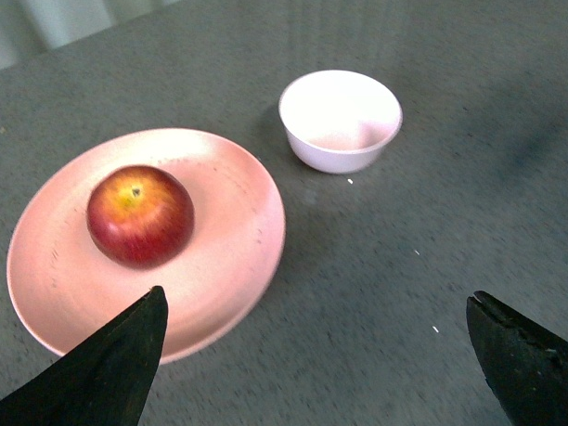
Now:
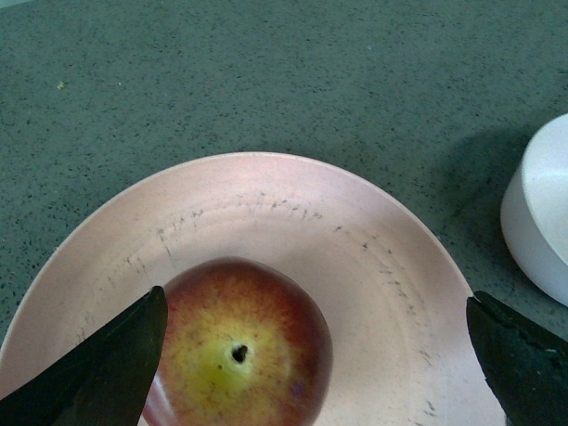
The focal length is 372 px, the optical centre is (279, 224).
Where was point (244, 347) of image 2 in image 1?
[138, 188]
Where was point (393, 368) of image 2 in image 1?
[239, 221]
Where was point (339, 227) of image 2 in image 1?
[198, 163]
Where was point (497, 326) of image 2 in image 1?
on the gripper
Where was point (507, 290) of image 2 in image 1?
[298, 174]
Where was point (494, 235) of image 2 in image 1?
[289, 150]
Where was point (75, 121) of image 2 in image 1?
[19, 148]
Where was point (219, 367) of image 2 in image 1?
[128, 197]
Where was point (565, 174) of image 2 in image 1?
[321, 112]
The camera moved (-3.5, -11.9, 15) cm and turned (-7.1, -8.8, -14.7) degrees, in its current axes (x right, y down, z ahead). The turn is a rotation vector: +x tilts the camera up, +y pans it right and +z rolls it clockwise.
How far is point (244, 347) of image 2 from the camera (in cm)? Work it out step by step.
In image 1: (138, 188)
Lens distortion: small
Without the rotation = (138, 188) rotated by (7.1, 8.8, 14.7) degrees = (216, 117)
Parallax in y = 117 - 347 = -230 px
Pixels from centre = 117 - 224 = -107 px
Depth = (focal length * move down - pixels from centre * move ahead) / parallax = (372 * (-11.9) - (-107) * 15) / (-230) = (-4426.8 - (-1605)) / (-230) = -2821.8 / (-230) = 12.3 cm
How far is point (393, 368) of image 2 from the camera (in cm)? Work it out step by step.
In image 1: (239, 221)
Lens distortion: small
Without the rotation = (239, 221) rotated by (7.1, 8.8, 14.7) degrees = (304, 172)
Parallax in y = 172 - 368 = -196 px
Pixels from centre = 172 - 224 = -52 px
Depth = (focal length * move down - pixels from centre * move ahead) / parallax = (372 * (-11.9) - (-52) * 15) / (-196) = (-4426.8 - (-780)) / (-196) = -3646.8 / (-196) = 18.6 cm
